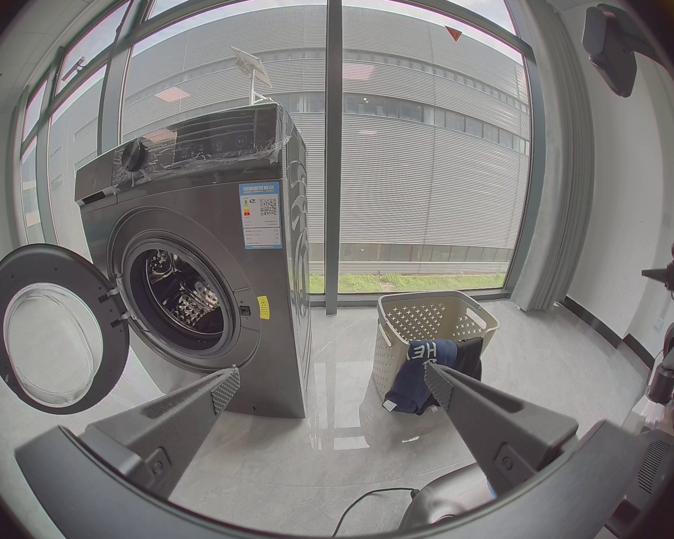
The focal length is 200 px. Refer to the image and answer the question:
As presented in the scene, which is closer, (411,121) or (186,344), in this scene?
(186,344)

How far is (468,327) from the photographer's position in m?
0.652

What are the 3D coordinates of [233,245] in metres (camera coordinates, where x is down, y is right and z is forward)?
(-0.042, -0.180, 0.316)

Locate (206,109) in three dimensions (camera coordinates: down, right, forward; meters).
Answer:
(-0.865, -0.693, 0.750)

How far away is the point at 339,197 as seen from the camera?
2.931 feet

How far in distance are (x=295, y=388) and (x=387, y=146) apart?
1150mm

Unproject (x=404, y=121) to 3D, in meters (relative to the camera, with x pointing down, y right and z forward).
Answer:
(-0.797, 0.372, 0.888)

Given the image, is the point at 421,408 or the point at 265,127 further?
the point at 421,408

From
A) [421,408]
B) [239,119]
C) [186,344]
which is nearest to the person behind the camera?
[239,119]

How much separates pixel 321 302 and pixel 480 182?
1.269 meters

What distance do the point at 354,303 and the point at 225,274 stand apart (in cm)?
93.9

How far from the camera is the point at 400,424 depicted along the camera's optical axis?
1.798 feet

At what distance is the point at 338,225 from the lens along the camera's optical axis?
945 millimetres

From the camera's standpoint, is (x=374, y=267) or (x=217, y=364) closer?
(x=217, y=364)

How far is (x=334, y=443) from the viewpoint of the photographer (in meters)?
0.490

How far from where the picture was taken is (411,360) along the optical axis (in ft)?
1.479

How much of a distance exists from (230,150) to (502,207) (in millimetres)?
1599

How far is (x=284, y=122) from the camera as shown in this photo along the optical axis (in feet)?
0.836

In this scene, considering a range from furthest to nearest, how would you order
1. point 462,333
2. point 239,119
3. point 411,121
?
point 411,121 → point 462,333 → point 239,119

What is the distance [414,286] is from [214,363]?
1215 mm

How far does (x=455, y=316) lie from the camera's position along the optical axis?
71.7 centimetres

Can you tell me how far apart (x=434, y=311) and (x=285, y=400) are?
618mm

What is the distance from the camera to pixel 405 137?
0.926m
